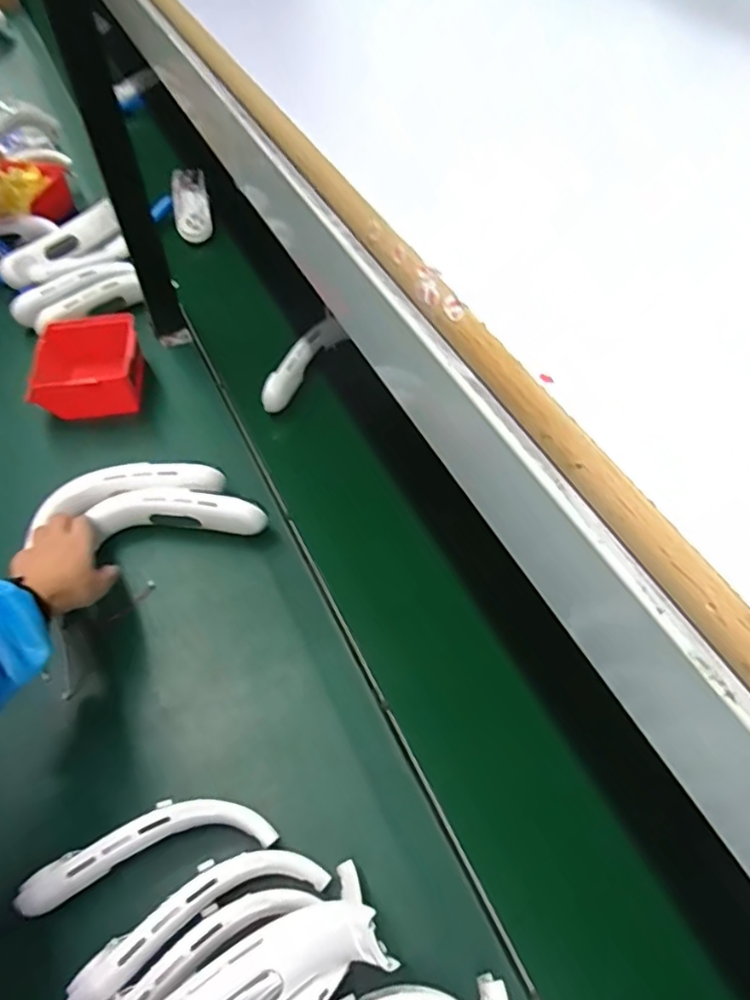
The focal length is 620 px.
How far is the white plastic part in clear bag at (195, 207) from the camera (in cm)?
100.1
